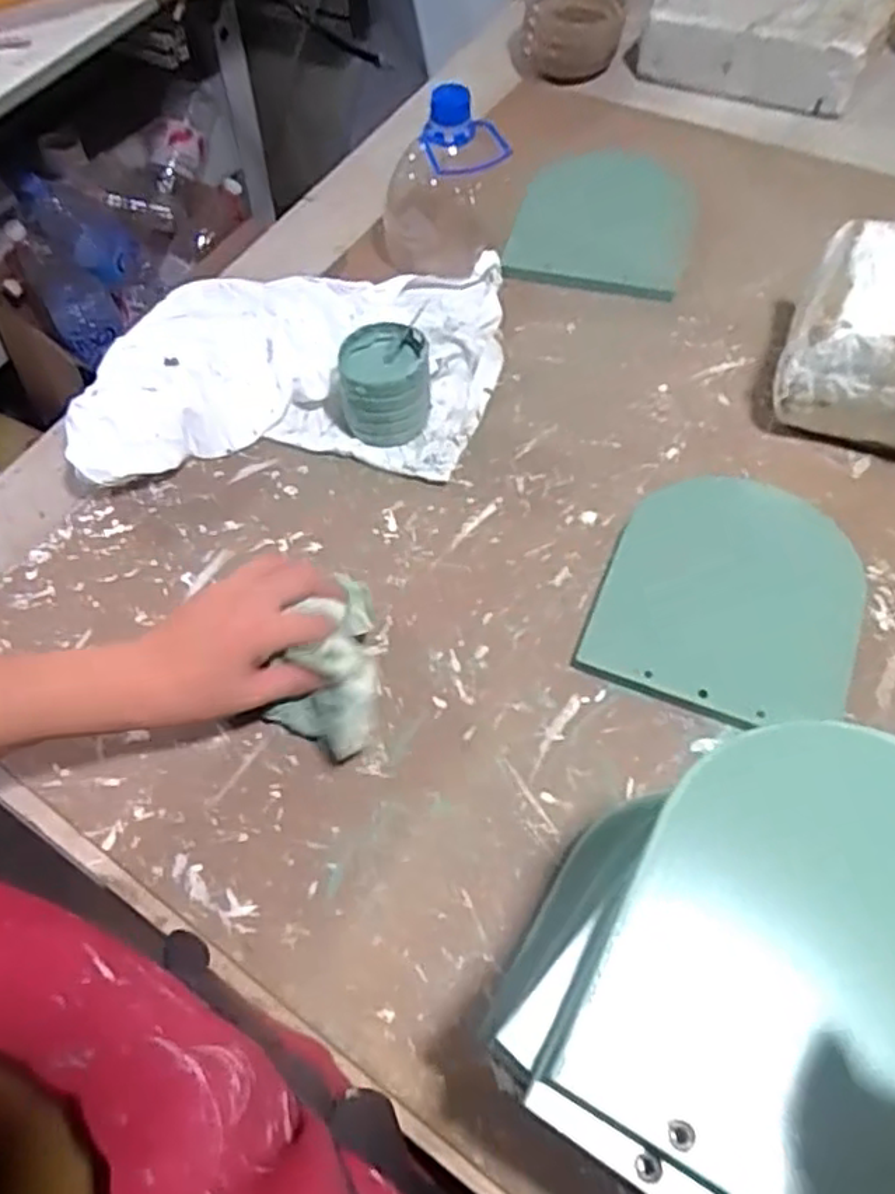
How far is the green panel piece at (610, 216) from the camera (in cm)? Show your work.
Opposite edges: (512, 224), (694, 224)
True span: about 15.5 cm
Span in pixels = 694 - 512 = 182 px
Focal length: about 810 px
Depth = focal length * true span / span in pixels = 810 * 15.5 / 182 = 69.0 cm
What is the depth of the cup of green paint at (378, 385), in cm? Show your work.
Opposite edges: (382, 321), (382, 448)
True span: about 9.2 cm
Span in pixels = 448 - 321 = 127 px
Depth = focal length * true span / span in pixels = 810 * 9.2 / 127 = 58.7 cm
